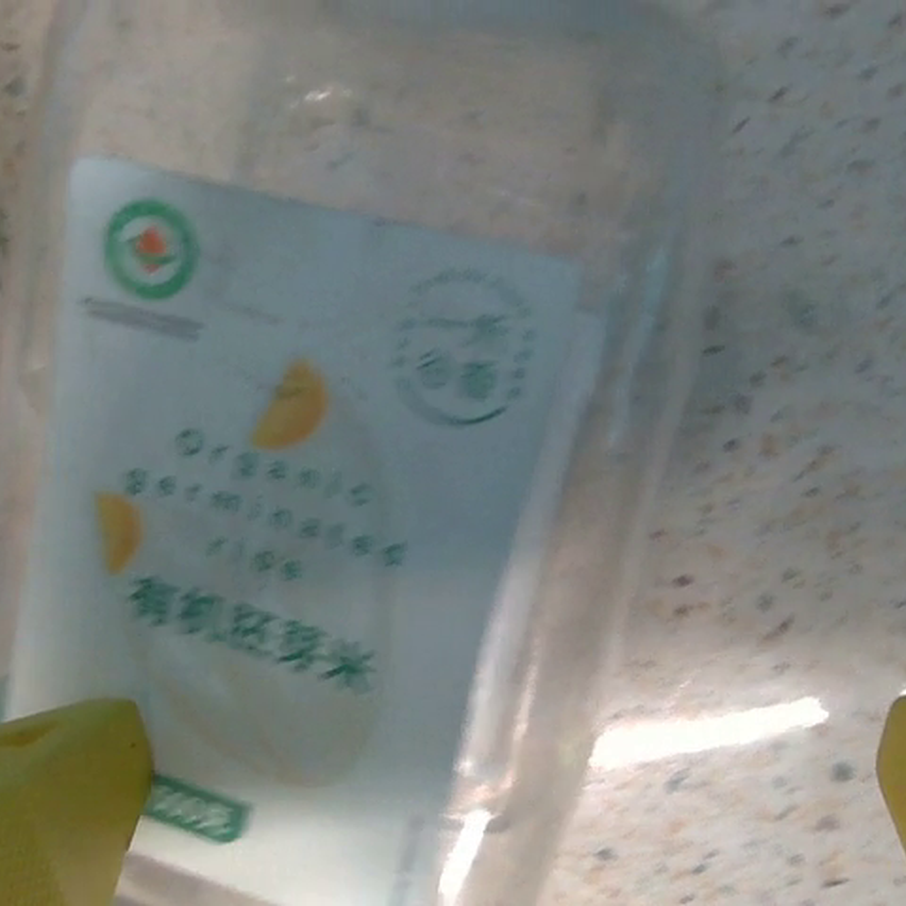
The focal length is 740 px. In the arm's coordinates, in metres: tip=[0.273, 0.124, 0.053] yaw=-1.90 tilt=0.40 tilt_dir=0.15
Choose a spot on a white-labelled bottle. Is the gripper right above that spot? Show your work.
White-labelled bottle: at (331, 529)
Spot straight below the gripper: (555, 625)
Offset right in the image ≈ -0.022 m
Offset up in the image ≈ 0.026 m
Image right, in the arm's axes = (cos(yaw), sin(yaw)) = (cos(-1.90), sin(-1.90)) = (-0.323, -0.946)
Image up, in the arm's axes = (-sin(yaw), cos(yaw)) = (0.946, -0.323)
Move = offset right × image right + offset up × image up = -0.022 × (-0.323, -0.946) + 0.026 × (0.946, -0.323) = (0.032, 0.012) m
New position = tip + move = (0.273, 0.124) + (0.032, 0.012) = (0.305, 0.136) m
Length of the move = √(0.032² + 0.012²) = 0.034 m
Lined up (within 0.02 m)? 0.034 ≥ 0.02, so no
